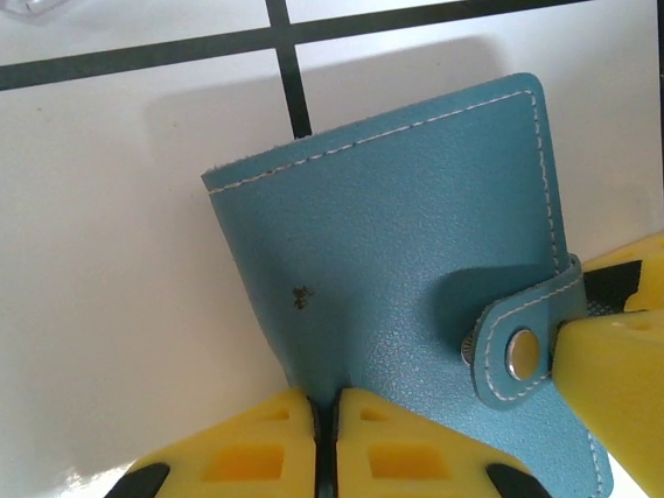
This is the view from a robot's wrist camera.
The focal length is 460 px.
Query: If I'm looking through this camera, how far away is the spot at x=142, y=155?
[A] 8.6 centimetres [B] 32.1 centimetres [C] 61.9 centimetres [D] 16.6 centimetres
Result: A
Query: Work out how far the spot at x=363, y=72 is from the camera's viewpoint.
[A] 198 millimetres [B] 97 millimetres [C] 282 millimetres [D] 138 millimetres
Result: B
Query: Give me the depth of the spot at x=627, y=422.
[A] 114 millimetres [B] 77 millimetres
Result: B
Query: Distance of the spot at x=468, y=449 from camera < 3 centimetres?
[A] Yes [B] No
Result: B
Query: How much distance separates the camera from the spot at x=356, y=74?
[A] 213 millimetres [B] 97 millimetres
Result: B
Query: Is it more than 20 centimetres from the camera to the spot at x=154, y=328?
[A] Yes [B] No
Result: B
